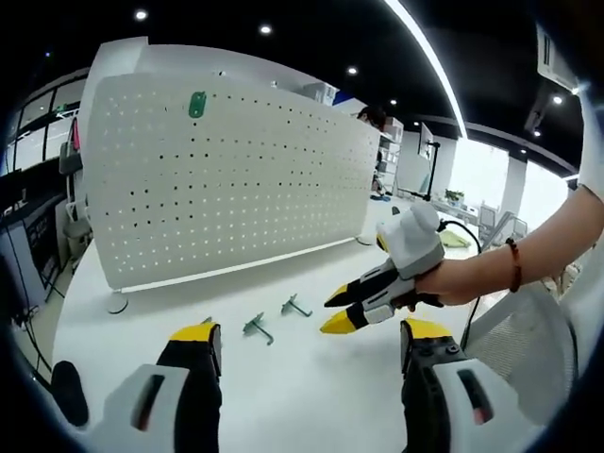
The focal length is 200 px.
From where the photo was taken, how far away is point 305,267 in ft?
1.47

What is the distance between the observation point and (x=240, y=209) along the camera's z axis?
356mm

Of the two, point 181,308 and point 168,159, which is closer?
point 168,159

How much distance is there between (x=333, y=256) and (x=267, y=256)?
18.0cm

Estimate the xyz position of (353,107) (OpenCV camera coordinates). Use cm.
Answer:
(101.0, -269.9, 365.6)

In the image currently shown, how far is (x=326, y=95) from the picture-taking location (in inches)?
98.25

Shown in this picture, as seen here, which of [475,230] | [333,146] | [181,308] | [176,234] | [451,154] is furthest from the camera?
[451,154]

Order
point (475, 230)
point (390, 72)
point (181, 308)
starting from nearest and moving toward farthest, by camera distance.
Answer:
1. point (181, 308)
2. point (475, 230)
3. point (390, 72)

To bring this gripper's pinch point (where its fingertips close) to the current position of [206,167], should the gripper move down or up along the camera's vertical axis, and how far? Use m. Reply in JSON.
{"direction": "up", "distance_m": 0.155}

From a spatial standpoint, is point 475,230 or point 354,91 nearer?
point 475,230

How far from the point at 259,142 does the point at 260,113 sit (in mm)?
56

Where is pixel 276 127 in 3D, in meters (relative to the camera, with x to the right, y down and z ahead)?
(-0.058, -0.195, 0.337)

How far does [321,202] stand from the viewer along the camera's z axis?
0.49 metres

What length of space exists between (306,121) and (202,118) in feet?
0.70

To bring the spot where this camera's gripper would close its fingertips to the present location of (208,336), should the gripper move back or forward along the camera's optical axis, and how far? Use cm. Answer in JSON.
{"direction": "back", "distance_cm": 4.4}

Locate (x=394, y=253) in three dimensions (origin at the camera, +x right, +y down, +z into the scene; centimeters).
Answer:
(9.4, 2.4, 20.1)

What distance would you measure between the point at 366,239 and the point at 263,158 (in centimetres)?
46.6

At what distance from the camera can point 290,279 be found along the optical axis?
39.6cm

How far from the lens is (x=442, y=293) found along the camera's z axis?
188 mm

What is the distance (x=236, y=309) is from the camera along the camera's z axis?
0.961 feet

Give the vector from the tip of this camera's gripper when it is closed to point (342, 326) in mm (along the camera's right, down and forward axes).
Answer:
(46, 66, 99)

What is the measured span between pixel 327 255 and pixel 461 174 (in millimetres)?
5730

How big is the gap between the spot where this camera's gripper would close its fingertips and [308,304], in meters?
0.22

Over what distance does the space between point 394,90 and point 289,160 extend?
174.40 inches

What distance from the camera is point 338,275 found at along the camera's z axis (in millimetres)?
439

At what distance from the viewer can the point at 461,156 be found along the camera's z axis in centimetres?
399.8

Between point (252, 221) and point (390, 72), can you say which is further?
point (390, 72)
